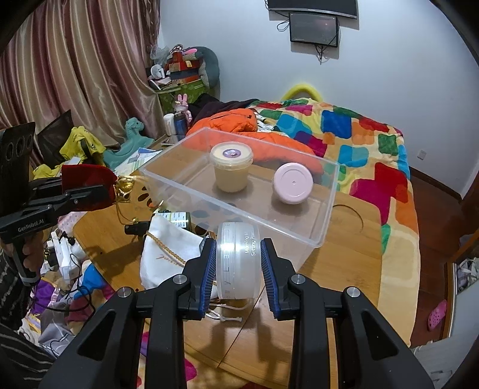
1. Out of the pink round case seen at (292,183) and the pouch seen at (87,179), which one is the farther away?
the pink round case
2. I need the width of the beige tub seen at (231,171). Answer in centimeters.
around 5.4cm
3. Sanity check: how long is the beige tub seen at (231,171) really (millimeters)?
around 86mm
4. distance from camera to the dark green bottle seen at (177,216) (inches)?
around 8.8in
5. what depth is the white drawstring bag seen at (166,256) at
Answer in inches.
around 6.4in
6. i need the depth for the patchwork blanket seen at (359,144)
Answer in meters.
around 0.600m
